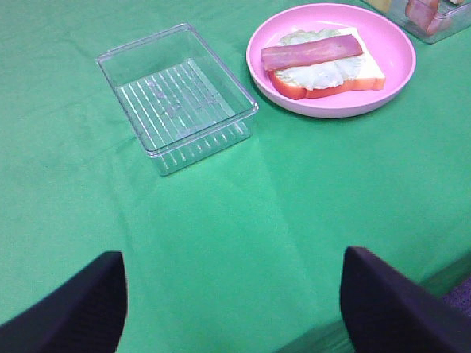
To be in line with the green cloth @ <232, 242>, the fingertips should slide 0.004 m right.
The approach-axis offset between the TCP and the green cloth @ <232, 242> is 0.238 m.
